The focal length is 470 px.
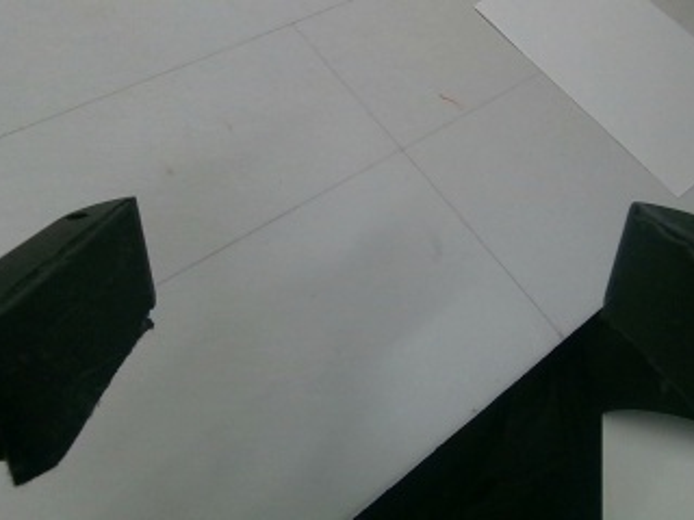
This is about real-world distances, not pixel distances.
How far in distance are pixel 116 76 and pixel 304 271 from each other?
0.128m

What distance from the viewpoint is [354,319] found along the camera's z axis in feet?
0.599

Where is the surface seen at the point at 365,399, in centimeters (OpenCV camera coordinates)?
(0.7, 5.1, 17.1)

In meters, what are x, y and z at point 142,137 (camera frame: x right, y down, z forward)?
(-0.088, -0.053, 0.203)

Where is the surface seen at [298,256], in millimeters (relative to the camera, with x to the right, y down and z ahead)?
(-20, -1, 190)

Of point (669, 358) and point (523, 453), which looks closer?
point (669, 358)

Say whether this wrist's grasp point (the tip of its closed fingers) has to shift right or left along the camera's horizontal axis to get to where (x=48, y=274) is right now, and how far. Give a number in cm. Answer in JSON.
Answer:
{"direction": "left", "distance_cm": 4.4}

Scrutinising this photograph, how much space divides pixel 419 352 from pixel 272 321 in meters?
0.057

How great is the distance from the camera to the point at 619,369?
8.62 inches

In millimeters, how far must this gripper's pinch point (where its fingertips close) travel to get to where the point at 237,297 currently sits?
88

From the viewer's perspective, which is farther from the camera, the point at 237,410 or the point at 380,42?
the point at 380,42

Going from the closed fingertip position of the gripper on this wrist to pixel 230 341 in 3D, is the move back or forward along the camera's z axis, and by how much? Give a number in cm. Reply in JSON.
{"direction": "forward", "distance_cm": 6.5}

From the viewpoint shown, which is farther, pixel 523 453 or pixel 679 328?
pixel 523 453

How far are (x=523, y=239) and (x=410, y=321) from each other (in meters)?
0.066

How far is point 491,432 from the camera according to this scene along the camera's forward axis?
175mm

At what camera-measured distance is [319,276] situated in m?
0.188

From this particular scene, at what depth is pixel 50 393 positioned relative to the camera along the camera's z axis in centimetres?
6.3

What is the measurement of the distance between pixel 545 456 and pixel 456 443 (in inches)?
1.61

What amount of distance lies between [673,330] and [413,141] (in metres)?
0.163

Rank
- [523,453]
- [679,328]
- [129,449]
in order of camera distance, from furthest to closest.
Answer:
1. [523,453]
2. [129,449]
3. [679,328]

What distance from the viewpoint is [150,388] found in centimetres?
16.2

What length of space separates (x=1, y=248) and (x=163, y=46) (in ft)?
0.386

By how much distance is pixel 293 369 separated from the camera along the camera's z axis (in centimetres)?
17.2

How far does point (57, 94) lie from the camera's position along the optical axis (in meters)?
0.206

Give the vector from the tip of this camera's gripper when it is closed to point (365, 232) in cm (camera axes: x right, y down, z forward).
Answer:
(0.3, -0.7, 9.0)

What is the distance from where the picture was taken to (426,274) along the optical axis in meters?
0.194

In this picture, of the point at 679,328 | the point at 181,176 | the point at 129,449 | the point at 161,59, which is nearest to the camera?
the point at 679,328
